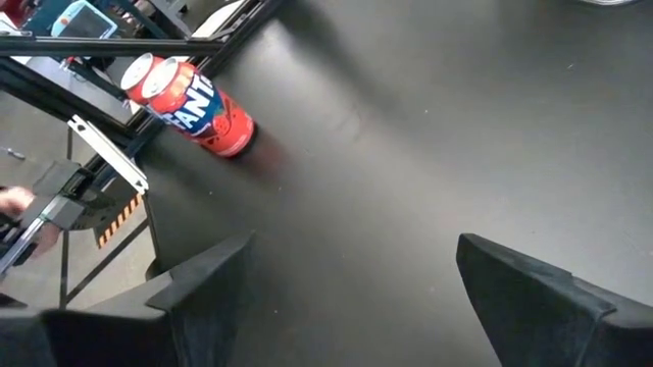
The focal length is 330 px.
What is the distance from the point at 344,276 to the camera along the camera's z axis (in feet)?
0.933

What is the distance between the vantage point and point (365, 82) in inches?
14.74

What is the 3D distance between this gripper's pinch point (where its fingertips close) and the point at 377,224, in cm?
18.4

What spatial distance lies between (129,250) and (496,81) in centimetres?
217.3

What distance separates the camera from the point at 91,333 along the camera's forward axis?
0.040 meters

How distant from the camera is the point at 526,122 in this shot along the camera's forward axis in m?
0.263

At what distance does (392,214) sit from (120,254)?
2.167 metres

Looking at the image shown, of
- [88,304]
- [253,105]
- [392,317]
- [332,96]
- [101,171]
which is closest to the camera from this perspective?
[392,317]

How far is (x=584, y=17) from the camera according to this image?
276 millimetres

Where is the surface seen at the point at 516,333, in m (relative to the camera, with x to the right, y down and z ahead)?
(0.045, 0.036, 0.078)

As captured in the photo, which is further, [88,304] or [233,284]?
[88,304]

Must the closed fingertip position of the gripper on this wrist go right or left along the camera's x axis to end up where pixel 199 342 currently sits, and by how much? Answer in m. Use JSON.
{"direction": "left", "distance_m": 0.037}

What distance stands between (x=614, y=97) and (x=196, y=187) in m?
0.447

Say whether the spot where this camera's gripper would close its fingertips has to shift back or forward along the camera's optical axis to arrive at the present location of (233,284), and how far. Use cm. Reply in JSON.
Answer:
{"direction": "back", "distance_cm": 2.5}

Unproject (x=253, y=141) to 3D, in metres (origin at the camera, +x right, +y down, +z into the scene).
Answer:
(-0.098, -0.058, 0.430)

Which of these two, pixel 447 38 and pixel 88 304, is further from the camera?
pixel 88 304

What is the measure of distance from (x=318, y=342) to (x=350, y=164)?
0.544 feet

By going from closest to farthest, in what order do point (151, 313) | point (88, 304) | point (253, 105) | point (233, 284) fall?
point (151, 313), point (233, 284), point (253, 105), point (88, 304)

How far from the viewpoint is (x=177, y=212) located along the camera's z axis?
17.54 inches

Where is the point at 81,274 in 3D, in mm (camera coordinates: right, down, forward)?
(-1601, 575, 2111)

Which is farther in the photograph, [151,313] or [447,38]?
[447,38]

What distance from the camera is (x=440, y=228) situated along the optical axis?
0.261 meters

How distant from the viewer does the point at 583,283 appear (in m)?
0.070

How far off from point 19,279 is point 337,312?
11.043ft

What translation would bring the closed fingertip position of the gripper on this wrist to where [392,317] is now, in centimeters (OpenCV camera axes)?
(3.8, 8.2, 14.1)

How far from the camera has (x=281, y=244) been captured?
0.334 metres

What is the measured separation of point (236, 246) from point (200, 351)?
28 mm
